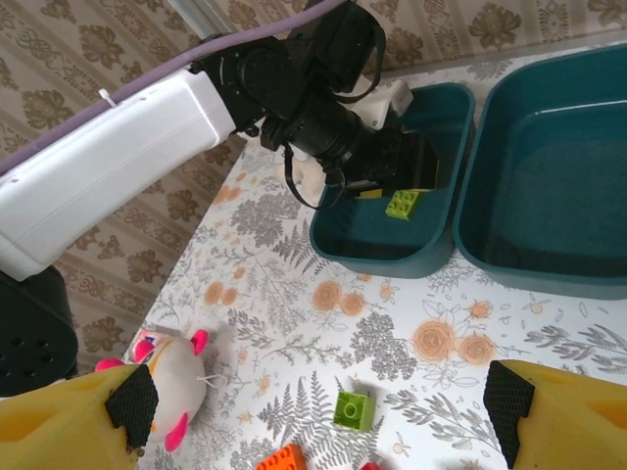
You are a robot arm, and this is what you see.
[INFO] required lateral move for the pink plush toy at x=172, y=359: Left.
[INFO] the pink plush toy ahead of fingertips along the gripper's axis: 11.5 inches.
